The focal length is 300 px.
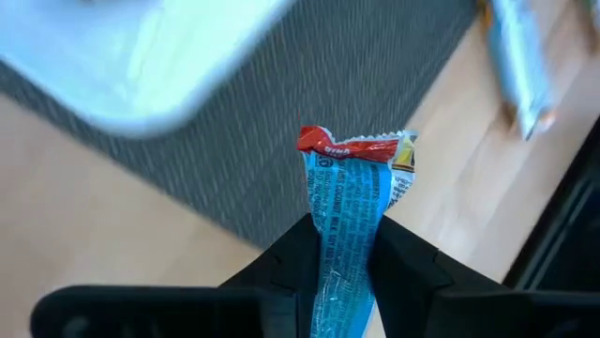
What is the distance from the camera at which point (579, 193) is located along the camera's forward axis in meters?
0.265

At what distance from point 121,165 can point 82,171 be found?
19 millimetres

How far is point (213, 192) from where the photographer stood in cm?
18.6

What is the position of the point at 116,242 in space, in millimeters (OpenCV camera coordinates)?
(-106, 40, 172)

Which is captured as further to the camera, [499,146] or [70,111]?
[499,146]

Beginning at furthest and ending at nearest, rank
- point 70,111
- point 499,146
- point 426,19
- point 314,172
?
point 499,146 > point 426,19 > point 70,111 > point 314,172

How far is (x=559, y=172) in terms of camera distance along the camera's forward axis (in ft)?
0.894

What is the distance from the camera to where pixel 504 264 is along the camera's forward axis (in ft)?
0.849

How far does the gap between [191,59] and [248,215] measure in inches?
3.92

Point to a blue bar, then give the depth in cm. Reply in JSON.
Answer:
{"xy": [342, 225], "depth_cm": 8.4}

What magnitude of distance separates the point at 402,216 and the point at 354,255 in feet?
0.499

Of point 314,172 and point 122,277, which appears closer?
point 314,172

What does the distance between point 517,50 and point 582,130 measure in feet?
0.388

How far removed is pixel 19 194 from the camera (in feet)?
0.519

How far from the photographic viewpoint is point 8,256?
0.518ft

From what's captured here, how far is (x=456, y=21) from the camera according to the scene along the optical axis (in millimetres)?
233

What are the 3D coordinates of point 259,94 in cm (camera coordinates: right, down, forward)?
(-2.8, -4.9, 19.2)

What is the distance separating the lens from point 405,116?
0.223 m
